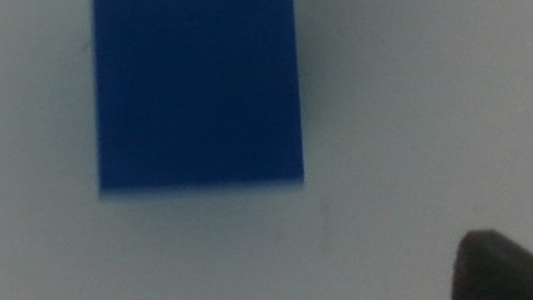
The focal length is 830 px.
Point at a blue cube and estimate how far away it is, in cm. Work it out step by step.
Location: (195, 39)
Opposite edges: (96, 90), (297, 79)
Size in the image = sqrt((297 - 96)**2 + (90 - 79)**2) = 201 px
Real size ~ 4.9 cm
Distance = focal length * real size / size in the image = 830 * 4.9 / 201 = 20.2 cm
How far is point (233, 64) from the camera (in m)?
0.201
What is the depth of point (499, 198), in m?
0.252
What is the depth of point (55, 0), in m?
0.254
